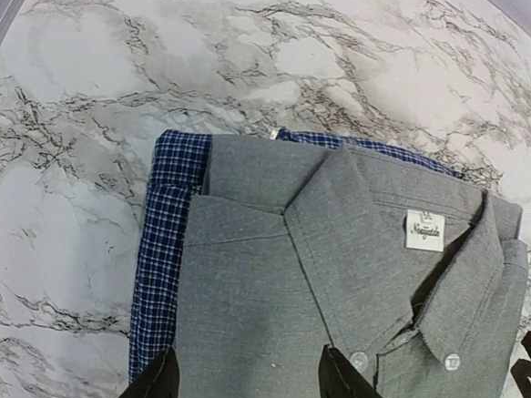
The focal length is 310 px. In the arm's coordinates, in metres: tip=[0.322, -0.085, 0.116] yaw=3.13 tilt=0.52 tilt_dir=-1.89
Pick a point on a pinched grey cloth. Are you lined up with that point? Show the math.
Pinched grey cloth: at (298, 262)
Spot straight below the gripper: (231, 320)
Offset right in the image ≈ 0.034 m
Offset up in the image ≈ 0.028 m
Image right, in the arm's axes = (cos(yaw), sin(yaw)) = (cos(3.13), sin(3.13)) = (-1.000, 0.012)
Image up, in the arm's axes = (-sin(yaw), cos(yaw)) = (-0.012, -1.000)
Move = offset right × image right + offset up × image up = 0.034 × (-1.000, 0.012) + 0.028 × (-0.012, -1.000) = (-0.034, -0.028) m
Goal = tip + move = (0.322, -0.085) + (-0.034, -0.028) = (0.288, -0.113) m
Length of the move = √((-0.034)² + (-0.028)²) = 0.044 m
Lined up (within 0.02 m)? 0.044 ≥ 0.02, so no
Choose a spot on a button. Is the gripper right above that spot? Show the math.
Button: at (361, 356)
Spot straight below the gripper: (231, 320)
Offset right in the image ≈ 0.068 m
Offset up in the image ≈ -0.026 m
Image right, in the arm's axes = (cos(yaw), sin(yaw)) = (cos(3.13), sin(3.13)) = (-1.000, 0.012)
Image up, in the arm's axes = (-sin(yaw), cos(yaw)) = (-0.012, -1.000)
Move = offset right × image right + offset up × image up = 0.068 × (-1.000, 0.012) + (-0.026) × (-0.012, -1.000) = (-0.068, 0.027) m
Goal = tip + move = (0.322, -0.085) + (-0.068, 0.027) = (0.254, -0.058) m
Length of the move = √((-0.068)² + 0.027²) = 0.073 m
Lined up (within 0.02 m)? 0.073 ≥ 0.02, so no
